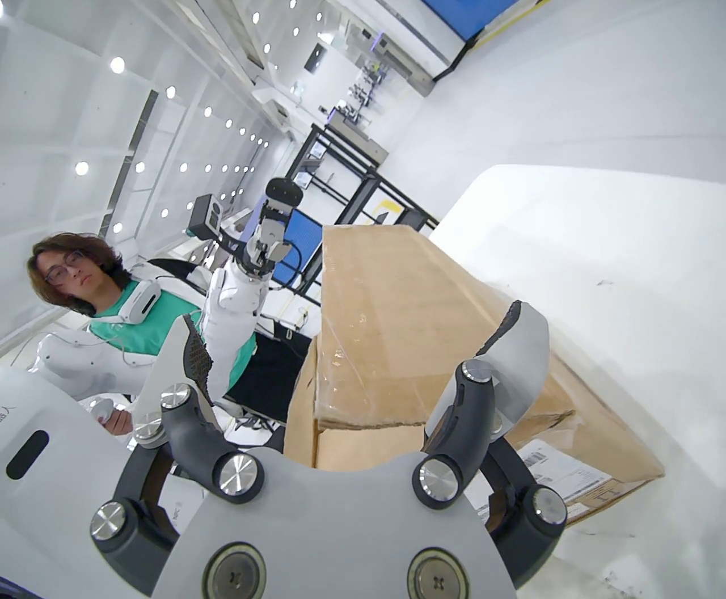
Where along the depth axis is the surface at <626, 281>, counting from the camera? (Unit: centimetres) Leave out the unit.
25.3
So how much further back is the surface at <464, 76> than the surface at <614, 308>, then? (Unit: centimetres) Leave out the unit.
297.2
Can you tell how far the surface at <129, 179> is from the camera? (Unit: centimetres) Leave out the unit.
397.3
How far away from the viewer does the surface at <586, 226> sit? (Unit: centimetres) Leave out the unit.
32.1
Judge whether the surface at <473, 427> lies more than 3 cm away from the camera.
Yes
Checking: how far is the surface at <515, 290> from my camera right now? (Unit: centimetres) Leave out the unit.
37.2
distance from the surface at <473, 427> to the surface at <626, 281>? (Unit: centimetres) Leave out the unit.
31.9
